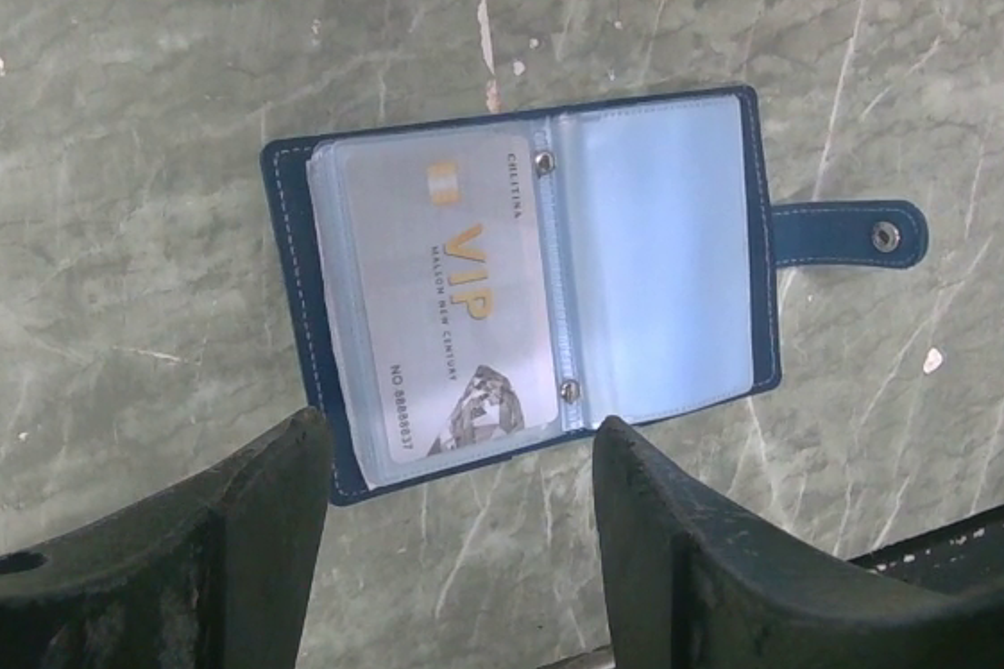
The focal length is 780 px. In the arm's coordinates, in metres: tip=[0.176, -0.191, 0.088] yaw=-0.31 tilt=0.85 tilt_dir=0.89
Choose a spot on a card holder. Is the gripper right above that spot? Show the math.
Card holder: pixel (534, 251)
Spot straight below the gripper: (376, 372)
Error right in the image ~ 0.047 m
Error up in the image ~ 0.033 m
Image right, in the arm's axes = (cos(yaw), sin(yaw)) = (cos(-0.31), sin(-0.31)) = (0.952, -0.305)
Image up, in the arm's axes = (-sin(yaw), cos(yaw)) = (0.305, 0.952)
Move = error right * image right + error up * image up = 0.047 * (0.952, -0.305) + 0.033 * (0.305, 0.952) = (0.055, 0.017) m
Target = tip + move = (0.176, -0.191) + (0.055, 0.017) = (0.231, -0.174) m
Distance to move = sqrt(0.055**2 + 0.017**2) = 0.058 m
Lined up (within 0.02 m)? 0.058 >= 0.02, so no
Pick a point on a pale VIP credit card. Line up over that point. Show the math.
Pale VIP credit card: pixel (439, 188)
Spot straight below the gripper: (376, 372)
Error right in the image ~ 0.018 m
Error up in the image ~ 0.050 m
Image right, in the arm's axes = (cos(yaw), sin(yaw)) = (cos(-0.31), sin(-0.31)) = (0.952, -0.305)
Image up, in the arm's axes = (-sin(yaw), cos(yaw)) = (0.305, 0.952)
Move = error right * image right + error up * image up = 0.018 * (0.952, -0.305) + 0.050 * (0.305, 0.952) = (0.032, 0.042) m
Target = tip + move = (0.176, -0.191) + (0.032, 0.042) = (0.208, -0.149) m
Distance to move = sqrt(0.032**2 + 0.042**2) = 0.053 m
Lined up to begin with (within 0.02 m)? 0.053 >= 0.02, so no
